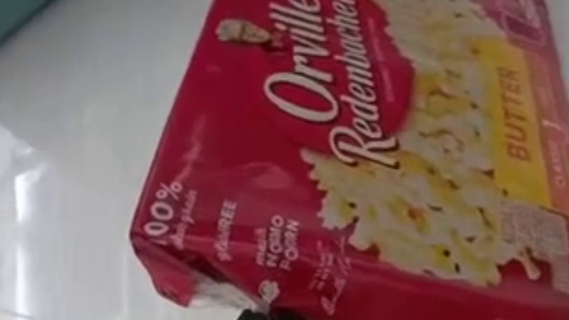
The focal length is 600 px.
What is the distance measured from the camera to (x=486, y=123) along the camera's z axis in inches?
6.13

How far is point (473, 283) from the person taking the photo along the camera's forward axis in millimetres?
120

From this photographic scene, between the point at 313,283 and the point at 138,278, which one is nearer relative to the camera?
the point at 313,283

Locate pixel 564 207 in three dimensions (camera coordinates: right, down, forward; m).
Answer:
(0.064, 0.011, 0.146)

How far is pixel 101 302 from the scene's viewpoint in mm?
275

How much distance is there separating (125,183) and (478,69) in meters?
0.182

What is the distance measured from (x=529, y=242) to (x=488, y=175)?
1.8 cm

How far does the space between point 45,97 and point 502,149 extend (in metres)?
0.281

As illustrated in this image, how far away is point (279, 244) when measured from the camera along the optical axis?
0.357ft

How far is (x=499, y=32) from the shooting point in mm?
186

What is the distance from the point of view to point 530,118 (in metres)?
0.164

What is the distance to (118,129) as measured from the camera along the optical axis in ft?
1.014

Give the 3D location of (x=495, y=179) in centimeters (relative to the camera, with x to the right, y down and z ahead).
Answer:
(4.8, 0.5, 14.3)

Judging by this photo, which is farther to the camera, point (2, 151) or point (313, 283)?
point (2, 151)

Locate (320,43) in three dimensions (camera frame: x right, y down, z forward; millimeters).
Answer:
(8, -28, 152)

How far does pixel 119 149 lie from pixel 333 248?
21.3 centimetres

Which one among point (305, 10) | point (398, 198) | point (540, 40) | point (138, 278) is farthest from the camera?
point (138, 278)

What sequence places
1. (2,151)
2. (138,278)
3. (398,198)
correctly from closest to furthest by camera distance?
(398,198) → (138,278) → (2,151)

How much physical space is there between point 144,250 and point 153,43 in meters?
0.230

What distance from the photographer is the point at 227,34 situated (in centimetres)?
14.2

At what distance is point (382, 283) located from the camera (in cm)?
11.2

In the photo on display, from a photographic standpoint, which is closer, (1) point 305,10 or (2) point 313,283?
(2) point 313,283

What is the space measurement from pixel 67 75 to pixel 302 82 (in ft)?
0.807
